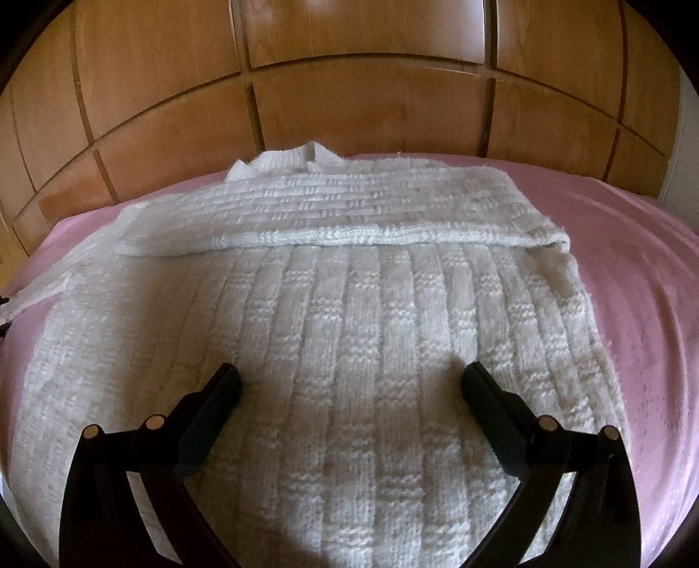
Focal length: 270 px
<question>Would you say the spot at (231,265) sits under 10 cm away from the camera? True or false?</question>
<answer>False.</answer>
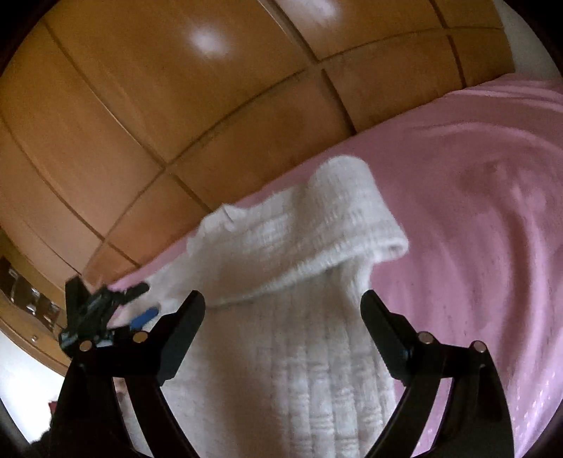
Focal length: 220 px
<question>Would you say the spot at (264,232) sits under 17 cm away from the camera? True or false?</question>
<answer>False.</answer>
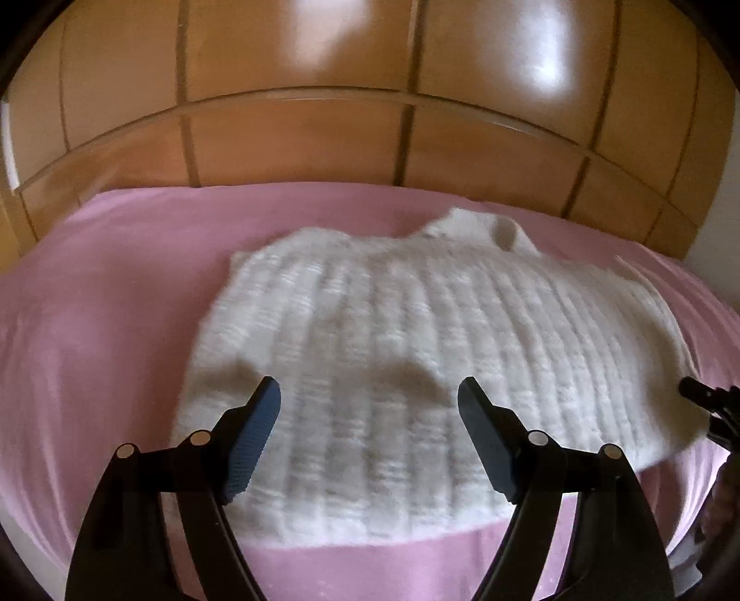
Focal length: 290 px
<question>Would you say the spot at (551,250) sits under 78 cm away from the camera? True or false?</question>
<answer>True.</answer>
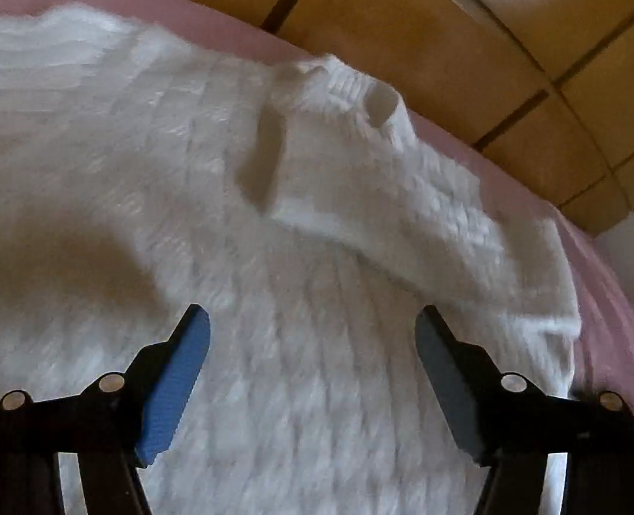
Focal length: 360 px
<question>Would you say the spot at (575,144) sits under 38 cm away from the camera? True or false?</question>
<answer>False.</answer>
